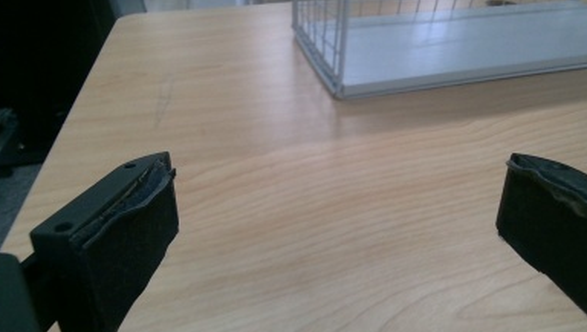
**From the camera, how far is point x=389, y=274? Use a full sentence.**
Along the camera's viewing axis, point x=389, y=274 is 16.8 centimetres out.

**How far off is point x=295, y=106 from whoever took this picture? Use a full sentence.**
Relative to the camera, point x=295, y=106 sits at a depth of 28.3 centimetres.

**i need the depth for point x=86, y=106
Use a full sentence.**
The scene depth at point x=86, y=106 is 29.1 centimetres.

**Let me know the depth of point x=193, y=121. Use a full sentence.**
In this image, the depth of point x=193, y=121 is roughly 27.0 centimetres.

